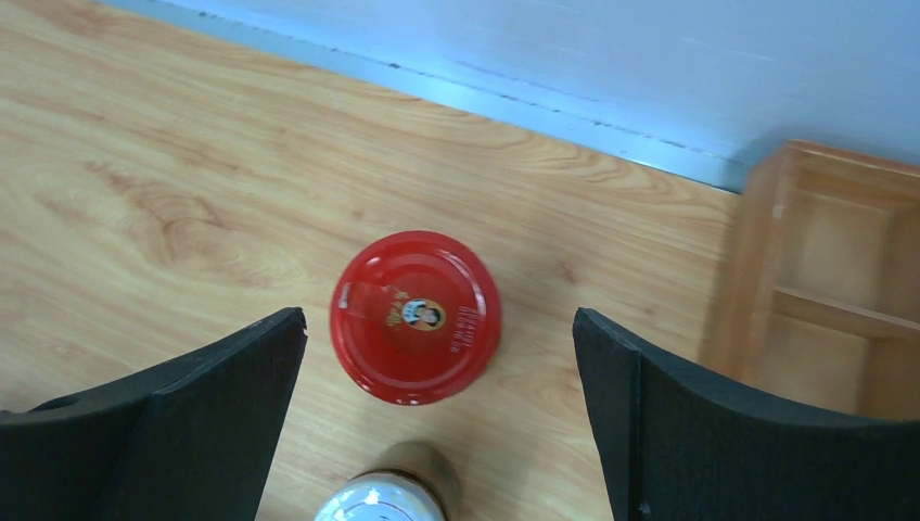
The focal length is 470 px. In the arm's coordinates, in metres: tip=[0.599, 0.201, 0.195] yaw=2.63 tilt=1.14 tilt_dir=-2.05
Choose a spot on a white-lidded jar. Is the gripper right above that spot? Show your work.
White-lidded jar: pixel (404, 488)
Where the gripper would land: (444, 328)
Error right in the image: about -0.022 m
Error up in the image: about -0.064 m
Image right, in the arm's axes = (cos(yaw), sin(yaw)) = (cos(2.63), sin(2.63)) = (-0.872, 0.490)
Image up, in the arm's axes = (-sin(yaw), cos(yaw)) = (-0.490, -0.872)
Move = error right * image right + error up * image up = -0.022 * (-0.872, 0.490) + (-0.064) * (-0.490, -0.872) = (0.051, 0.045) m
New position = tip + move = (0.599, 0.201) + (0.051, 0.045) = (0.650, 0.246) m
Length of the move = sqrt(0.051^2 + 0.045^2) = 0.068 m
Lined up (within 0.02 m)? 0.068 >= 0.02, so no
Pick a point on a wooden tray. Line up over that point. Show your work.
Wooden tray: pixel (816, 339)
Where the gripper would land: (444, 328)
Error right in the image: about 0.215 m
Error up in the image: about 0.009 m, ignoring height (the point only appears below the landing spot because of the viewpoint)
Image right, in the arm's axes = (cos(yaw), sin(yaw)) = (cos(2.63), sin(2.63)) = (-0.872, 0.490)
Image up, in the arm's axes = (-sin(yaw), cos(yaw)) = (-0.490, -0.872)
Move = error right * image right + error up * image up = 0.215 * (-0.872, 0.490) + 0.009 * (-0.490, -0.872) = (-0.192, 0.098) m
New position = tip + move = (0.599, 0.201) + (-0.192, 0.098) = (0.407, 0.299) m
Length of the move = sqrt((-0.192)^2 + 0.098^2) = 0.216 m
Lined up before moving (within 0.02 m)? 0.216 >= 0.02, so no
